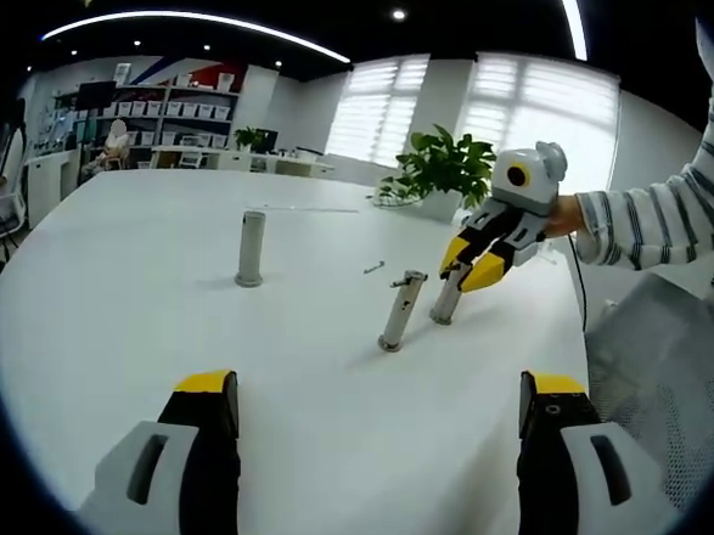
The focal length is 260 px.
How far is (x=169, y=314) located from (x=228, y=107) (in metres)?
5.432

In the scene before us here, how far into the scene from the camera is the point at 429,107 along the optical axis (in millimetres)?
2564

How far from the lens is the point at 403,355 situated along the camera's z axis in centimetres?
18.6

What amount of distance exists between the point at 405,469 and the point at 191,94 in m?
5.544

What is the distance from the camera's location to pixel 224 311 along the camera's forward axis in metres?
0.178

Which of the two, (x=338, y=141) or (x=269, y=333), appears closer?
(x=269, y=333)

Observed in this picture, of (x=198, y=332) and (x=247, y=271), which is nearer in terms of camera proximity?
(x=198, y=332)

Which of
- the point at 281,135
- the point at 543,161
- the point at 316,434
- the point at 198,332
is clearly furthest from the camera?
the point at 281,135

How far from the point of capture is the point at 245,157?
8.442ft

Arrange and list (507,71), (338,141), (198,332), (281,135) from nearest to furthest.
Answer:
(198,332)
(507,71)
(338,141)
(281,135)

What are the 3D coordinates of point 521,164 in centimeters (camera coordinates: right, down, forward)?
(16.6, -10.5, 20.9)

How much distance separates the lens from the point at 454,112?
235.4 cm

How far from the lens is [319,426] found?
11.6cm

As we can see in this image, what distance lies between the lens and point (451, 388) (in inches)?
6.30

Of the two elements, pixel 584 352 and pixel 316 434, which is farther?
pixel 584 352

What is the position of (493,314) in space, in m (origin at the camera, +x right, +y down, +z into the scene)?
(0.169, 0.059, 0.286)

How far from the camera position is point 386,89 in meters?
3.073

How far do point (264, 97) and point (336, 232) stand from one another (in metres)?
5.533

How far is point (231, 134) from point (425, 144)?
4.843 meters

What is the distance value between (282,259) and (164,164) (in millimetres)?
4869

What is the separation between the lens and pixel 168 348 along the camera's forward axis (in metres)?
0.126

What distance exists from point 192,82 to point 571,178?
5.959m

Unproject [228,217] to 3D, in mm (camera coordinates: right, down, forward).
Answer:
(-214, -82, 382)
